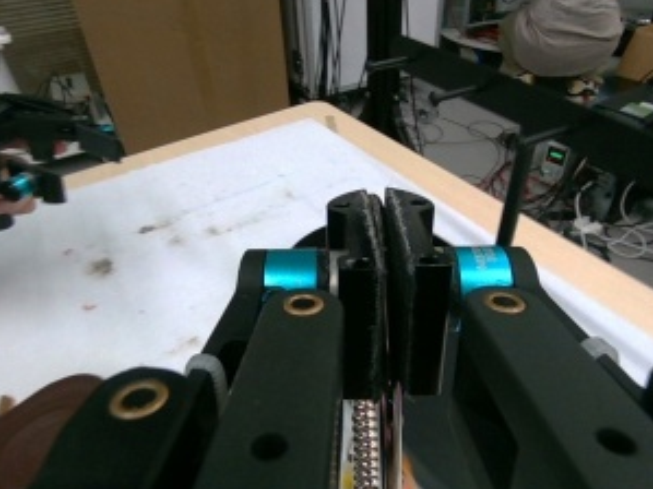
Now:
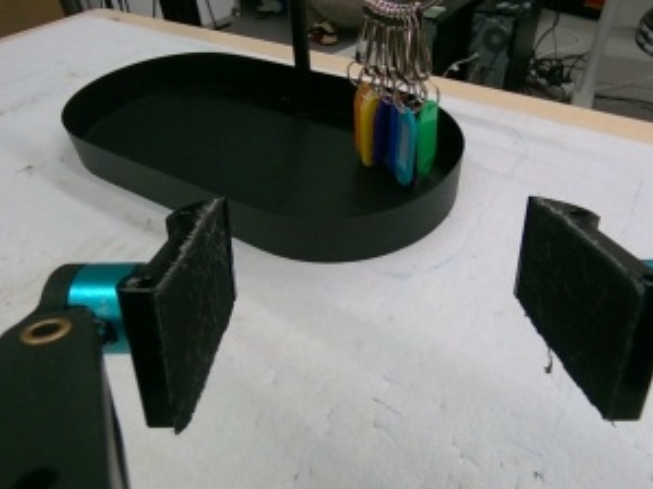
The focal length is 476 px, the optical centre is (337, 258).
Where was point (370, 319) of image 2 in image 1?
out of view
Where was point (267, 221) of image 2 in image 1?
[432, 478]
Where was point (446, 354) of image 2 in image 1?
out of view
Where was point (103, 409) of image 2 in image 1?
on the gripper
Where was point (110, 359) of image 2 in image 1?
out of view
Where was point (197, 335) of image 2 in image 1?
on the gripper
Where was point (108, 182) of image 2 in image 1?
hidden
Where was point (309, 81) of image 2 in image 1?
hidden
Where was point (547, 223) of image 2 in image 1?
on the gripper
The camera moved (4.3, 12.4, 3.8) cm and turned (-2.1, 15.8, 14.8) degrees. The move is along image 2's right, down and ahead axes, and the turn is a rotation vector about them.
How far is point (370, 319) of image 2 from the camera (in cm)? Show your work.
In image 1: out of view, so can't triangulate
Estimated depth: about 22.1 cm
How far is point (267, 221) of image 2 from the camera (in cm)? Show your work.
In image 1: (432, 478)
Lens distortion: small
With the camera's turn undone = (432, 478) rotated by (2.1, -15.8, -14.8) degrees = (349, 437)
Shift in y = 437 - 221 = 216 px
Pixels from centre = 437 - 258 = 179 px
Depth = (focal length * move down - pixels from centre * move ahead) / shift = (476 * 12.4 - 179 * 3.8) / 216 = (5902.4 - 680.2) / 216 = 5222.2 / 216 = 24.2 cm
